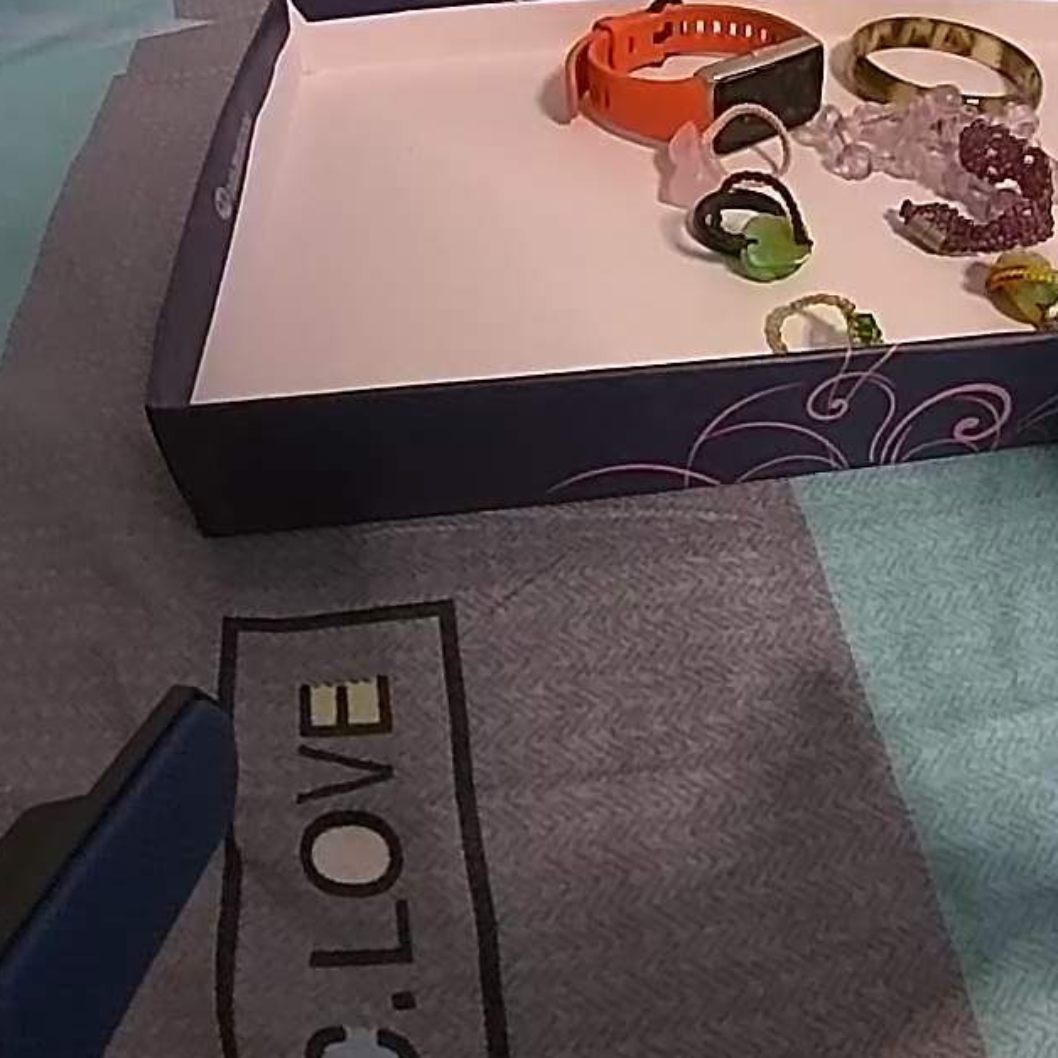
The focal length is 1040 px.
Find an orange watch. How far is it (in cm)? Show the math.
Position in the image: (775, 68)
Opposite edges: (570, 83), (822, 48)
Span in the image = sqrt((822 - 570)**2 + (83 - 48)**2) = 254 px
Physical span ~ 6.8 cm
Depth = focal length * physical span / span in the image = 1040 * 6.8 / 254 = 27.8 cm
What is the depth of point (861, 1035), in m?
0.12
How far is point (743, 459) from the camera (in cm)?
18.2
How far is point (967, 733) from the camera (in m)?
0.15
